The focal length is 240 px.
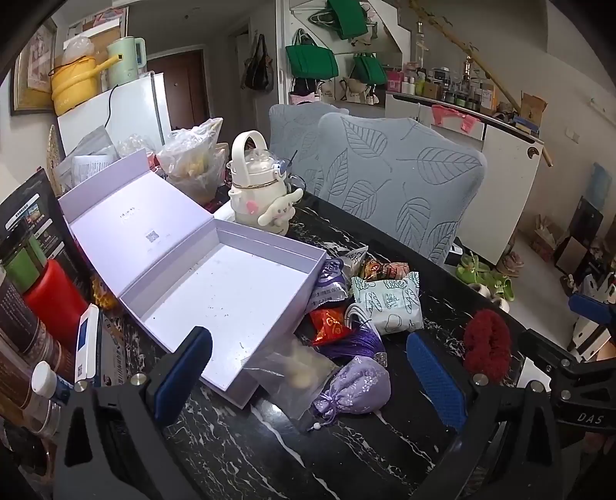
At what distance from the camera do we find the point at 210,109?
293.1 cm

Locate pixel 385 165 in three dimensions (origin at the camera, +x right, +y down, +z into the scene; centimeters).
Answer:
(18.6, -22.5, 50.5)

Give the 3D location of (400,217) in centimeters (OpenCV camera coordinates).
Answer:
(21.1, -9.6, 49.6)

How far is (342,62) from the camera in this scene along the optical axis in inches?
67.52

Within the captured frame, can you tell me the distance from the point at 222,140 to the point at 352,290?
3731 millimetres

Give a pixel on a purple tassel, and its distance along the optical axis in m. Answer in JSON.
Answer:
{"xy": [354, 342], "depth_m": 0.234}

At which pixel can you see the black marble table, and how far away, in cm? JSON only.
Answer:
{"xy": [239, 454], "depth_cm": 17.2}

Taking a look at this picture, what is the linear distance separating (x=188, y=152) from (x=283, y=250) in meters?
0.325

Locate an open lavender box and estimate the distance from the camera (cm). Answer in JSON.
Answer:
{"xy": [216, 292], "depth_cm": 33.4}

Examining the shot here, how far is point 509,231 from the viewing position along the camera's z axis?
1130 mm

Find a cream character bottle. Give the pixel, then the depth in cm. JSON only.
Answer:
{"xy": [262, 189], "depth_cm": 34.3}

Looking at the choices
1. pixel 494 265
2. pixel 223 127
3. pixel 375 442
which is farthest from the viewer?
pixel 223 127

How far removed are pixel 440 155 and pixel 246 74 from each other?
7.274ft

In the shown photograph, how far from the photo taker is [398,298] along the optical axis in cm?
26.8

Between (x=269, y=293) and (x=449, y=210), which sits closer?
(x=269, y=293)

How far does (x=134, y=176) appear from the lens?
379mm

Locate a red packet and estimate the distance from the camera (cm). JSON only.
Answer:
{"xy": [327, 321], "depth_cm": 26.2}

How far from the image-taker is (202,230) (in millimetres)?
375

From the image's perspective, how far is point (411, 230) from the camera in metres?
0.482

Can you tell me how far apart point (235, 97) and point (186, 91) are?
1076mm

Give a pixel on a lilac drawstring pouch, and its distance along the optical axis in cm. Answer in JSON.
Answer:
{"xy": [354, 387], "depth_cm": 19.9}

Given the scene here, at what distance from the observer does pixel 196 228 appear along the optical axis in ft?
1.205

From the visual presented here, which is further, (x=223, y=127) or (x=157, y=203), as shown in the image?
(x=223, y=127)
